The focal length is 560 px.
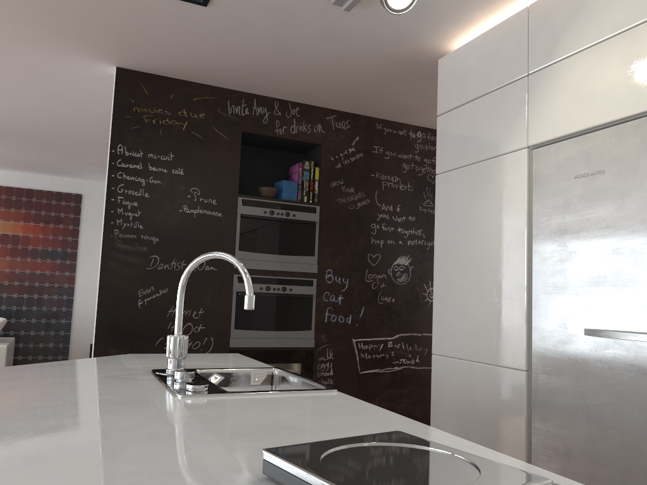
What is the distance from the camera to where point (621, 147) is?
6.35 ft

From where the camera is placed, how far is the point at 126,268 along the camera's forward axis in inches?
131

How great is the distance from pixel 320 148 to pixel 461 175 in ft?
4.83

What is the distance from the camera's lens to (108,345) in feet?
10.7

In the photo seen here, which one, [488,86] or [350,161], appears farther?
[350,161]

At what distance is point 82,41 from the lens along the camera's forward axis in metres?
3.06

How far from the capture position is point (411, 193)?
13.8 ft

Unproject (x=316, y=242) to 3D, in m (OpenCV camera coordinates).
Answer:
(-0.05, 0.00, 3.85)

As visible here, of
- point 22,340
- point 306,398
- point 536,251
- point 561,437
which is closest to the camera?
point 306,398

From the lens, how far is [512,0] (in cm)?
247

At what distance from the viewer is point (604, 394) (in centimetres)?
192

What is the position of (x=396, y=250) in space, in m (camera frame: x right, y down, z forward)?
(0.54, 0.06, 4.13)

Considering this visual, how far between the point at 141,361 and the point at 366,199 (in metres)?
2.32

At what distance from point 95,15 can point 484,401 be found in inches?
102

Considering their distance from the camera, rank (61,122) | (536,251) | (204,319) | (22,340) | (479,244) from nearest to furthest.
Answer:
(536,251) < (479,244) < (204,319) < (61,122) < (22,340)

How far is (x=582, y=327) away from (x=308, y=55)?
202 centimetres

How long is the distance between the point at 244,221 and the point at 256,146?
70 cm

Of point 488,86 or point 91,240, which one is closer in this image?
point 488,86

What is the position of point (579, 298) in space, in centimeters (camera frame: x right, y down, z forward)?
(93, 20, 204)

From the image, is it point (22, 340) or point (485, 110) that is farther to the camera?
point (22, 340)

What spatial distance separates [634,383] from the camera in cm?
182

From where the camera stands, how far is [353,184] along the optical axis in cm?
402

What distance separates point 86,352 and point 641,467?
6432 millimetres
